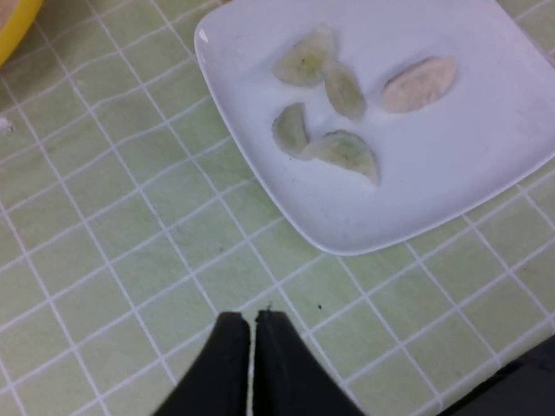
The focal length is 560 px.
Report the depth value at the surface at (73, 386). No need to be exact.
around 373 millimeters

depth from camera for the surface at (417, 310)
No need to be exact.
around 397 millimeters

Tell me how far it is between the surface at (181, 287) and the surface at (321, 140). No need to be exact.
around 149 millimeters

